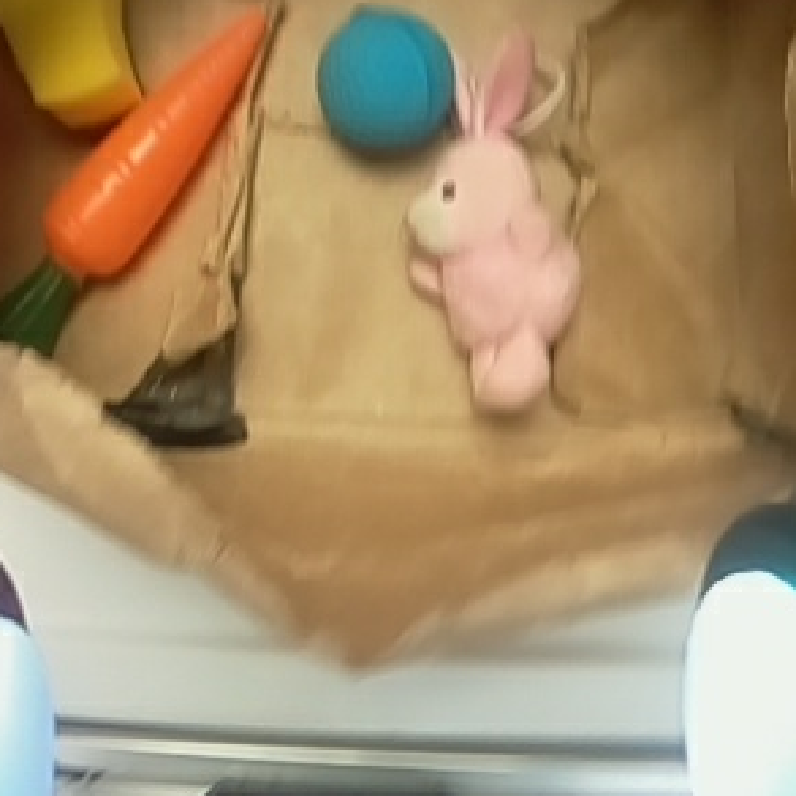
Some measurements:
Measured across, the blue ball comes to 4.0cm.
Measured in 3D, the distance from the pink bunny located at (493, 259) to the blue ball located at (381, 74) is 6.1cm.
